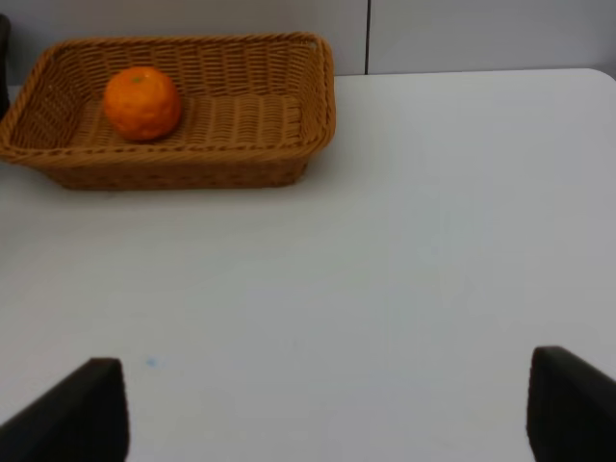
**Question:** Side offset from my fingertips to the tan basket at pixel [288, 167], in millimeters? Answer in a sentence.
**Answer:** The left/right gap between the gripper fingers and the tan basket at pixel [288, 167] measures 19 mm left.

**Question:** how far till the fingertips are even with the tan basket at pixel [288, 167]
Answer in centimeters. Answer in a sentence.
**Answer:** The forward offset of the tan basket at pixel [288, 167] from the gripper's fingertips along the tool axis is 40.1 cm.

